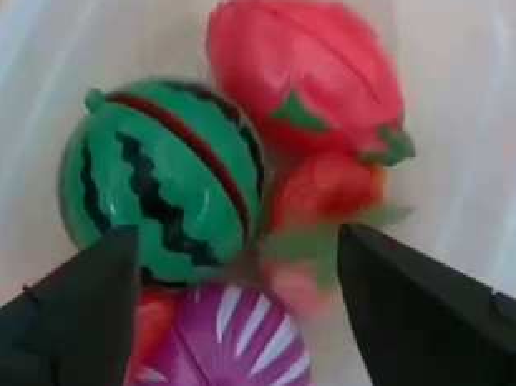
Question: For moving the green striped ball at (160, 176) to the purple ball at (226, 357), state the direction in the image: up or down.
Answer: down

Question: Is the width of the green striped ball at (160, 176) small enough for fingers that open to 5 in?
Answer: Yes.

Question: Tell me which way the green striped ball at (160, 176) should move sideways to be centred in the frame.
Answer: right

